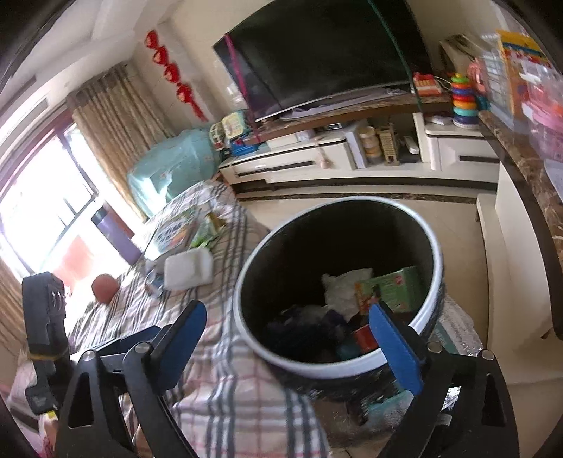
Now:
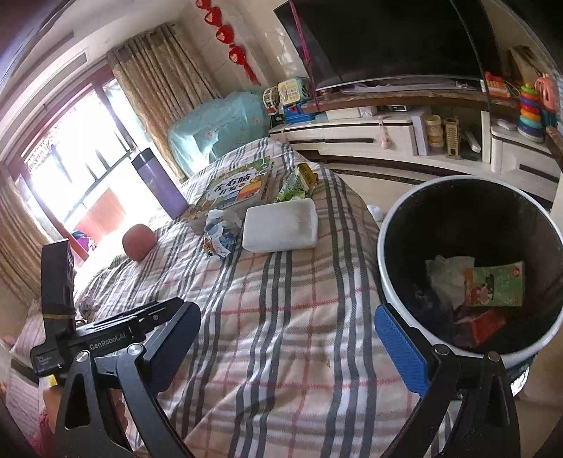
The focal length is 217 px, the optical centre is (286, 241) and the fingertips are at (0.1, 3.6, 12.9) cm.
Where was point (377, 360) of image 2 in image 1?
[236, 362]
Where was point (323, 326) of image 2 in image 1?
[210, 340]
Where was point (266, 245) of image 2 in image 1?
[178, 284]
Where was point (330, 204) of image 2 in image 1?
[228, 246]
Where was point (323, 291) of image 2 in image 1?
[213, 315]
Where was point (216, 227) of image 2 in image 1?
[151, 273]
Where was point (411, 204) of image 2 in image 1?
[279, 238]
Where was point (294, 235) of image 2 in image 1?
[193, 276]
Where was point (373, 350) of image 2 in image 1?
[233, 355]
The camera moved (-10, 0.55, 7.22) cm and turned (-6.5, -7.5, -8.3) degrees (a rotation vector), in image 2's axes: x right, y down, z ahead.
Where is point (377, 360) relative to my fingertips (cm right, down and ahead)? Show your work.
In image 1: (236, 362)
Lens distortion: too large to triangulate
Depth by eye ≈ 12.4 cm
Right of the camera ≈ 6.3 cm
Down from the camera ≈ 8.2 cm
Offset = (right, down, depth) - fingertips = (6.3, 8.2, 12.4) - (0.1, 3.6, 12.9) = (6.2, 4.6, -0.5) cm
Between the fingers? no
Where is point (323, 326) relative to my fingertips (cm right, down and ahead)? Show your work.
In image 1: (210, 340)
Lens distortion: too large to triangulate
Depth by eye ≈ 16.7 cm
Right of the camera ≈ 3.1 cm
Down from the camera ≈ 7.0 cm
Offset = (right, down, depth) - fingertips = (3.1, 7.0, 16.7) - (0.1, 3.6, 12.9) = (3.0, 3.4, 3.8) cm
Between the fingers? no
